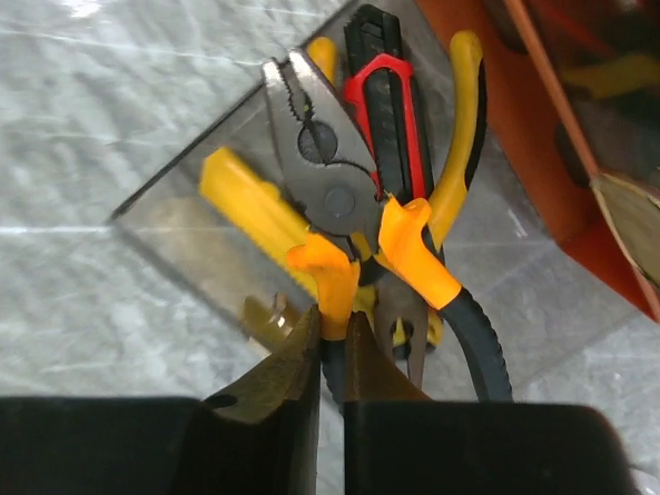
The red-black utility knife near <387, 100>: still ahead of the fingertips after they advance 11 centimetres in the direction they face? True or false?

False.

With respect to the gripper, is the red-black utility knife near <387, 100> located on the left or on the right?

Right.

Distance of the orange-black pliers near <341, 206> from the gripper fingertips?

Roughly 4.0 centimetres.

